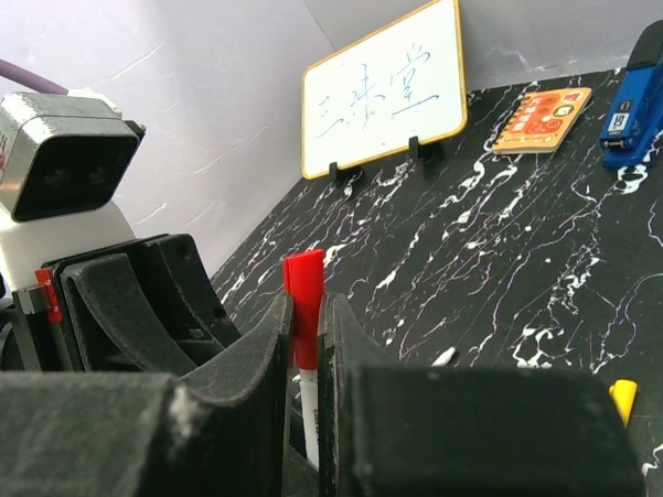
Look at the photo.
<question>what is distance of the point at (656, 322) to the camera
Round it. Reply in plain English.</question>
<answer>Relative to the camera, the point at (656, 322) sits at a depth of 29 cm.</answer>
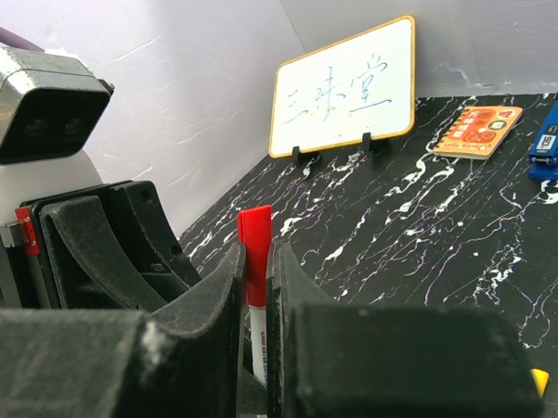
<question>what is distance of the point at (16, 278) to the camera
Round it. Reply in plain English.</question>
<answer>Relative to the camera, the point at (16, 278) sits at a depth of 15 cm.</answer>
